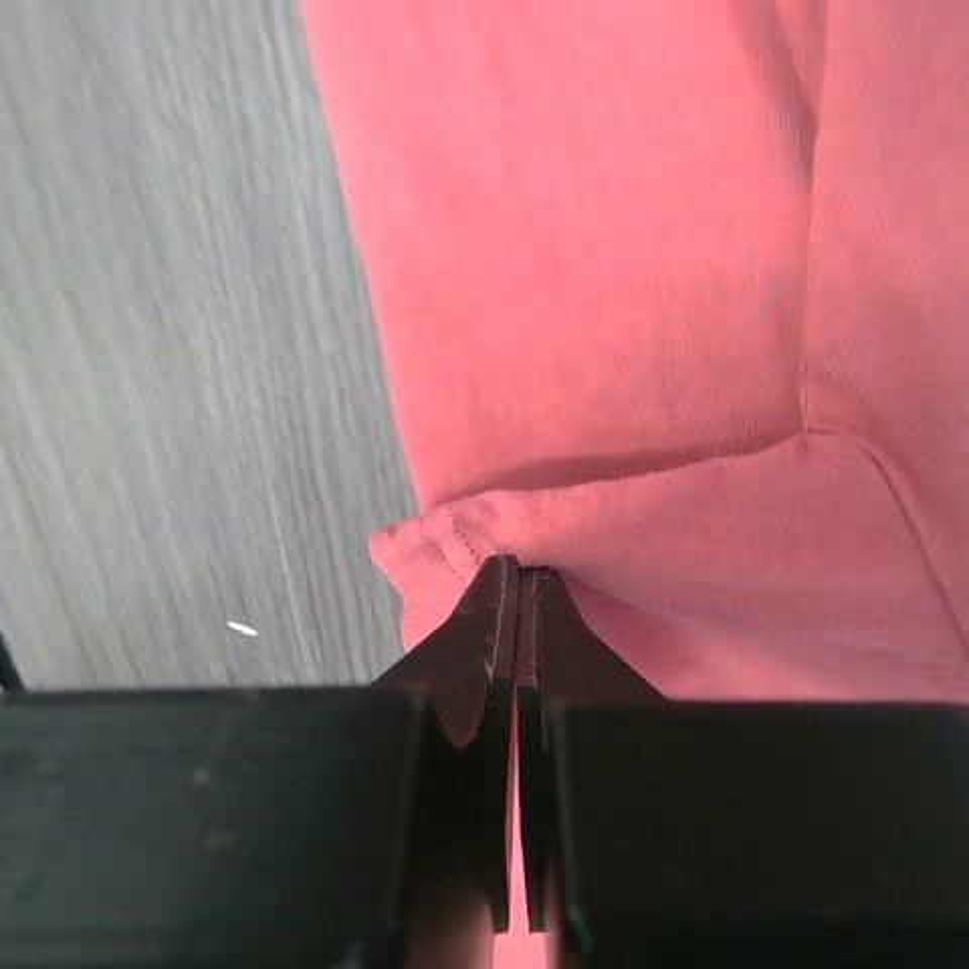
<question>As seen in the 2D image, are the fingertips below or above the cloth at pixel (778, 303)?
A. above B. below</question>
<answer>B.</answer>
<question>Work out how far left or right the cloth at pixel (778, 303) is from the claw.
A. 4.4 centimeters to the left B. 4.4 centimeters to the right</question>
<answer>B.</answer>
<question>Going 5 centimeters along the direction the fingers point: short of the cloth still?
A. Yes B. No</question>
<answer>B.</answer>
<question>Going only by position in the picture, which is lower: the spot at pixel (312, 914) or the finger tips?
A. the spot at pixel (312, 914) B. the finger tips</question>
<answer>A.</answer>
